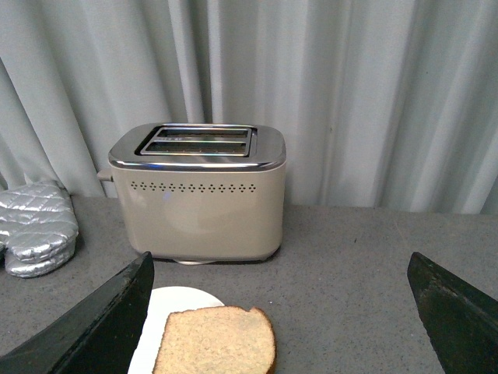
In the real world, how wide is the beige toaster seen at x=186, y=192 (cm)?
Roughly 23.4 centimetres.

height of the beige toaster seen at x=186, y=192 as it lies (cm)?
It's 18.5 centimetres tall.

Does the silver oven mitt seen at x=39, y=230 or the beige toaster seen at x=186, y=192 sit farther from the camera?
Farther: the silver oven mitt

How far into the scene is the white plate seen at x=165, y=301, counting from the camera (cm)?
It's 42.7 centimetres away.

